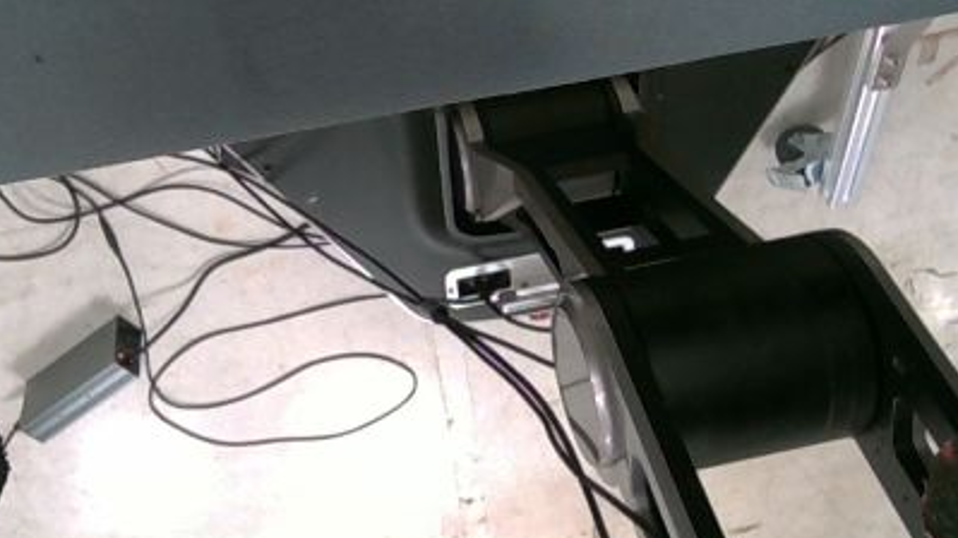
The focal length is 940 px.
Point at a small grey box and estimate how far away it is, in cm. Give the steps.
Position in the image: (82, 378)
Opposite edges: (18, 425), (143, 331)
Size in pixels = sqrt((143 - 18)^2 + (425 - 331)^2) = 156 px
True size: about 22.8 cm
Depth = focal length * true size / size in pixels = 940 * 22.8 / 156 = 137.4 cm
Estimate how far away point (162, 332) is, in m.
1.375
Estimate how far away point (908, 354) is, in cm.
47.2
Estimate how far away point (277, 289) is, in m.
1.354
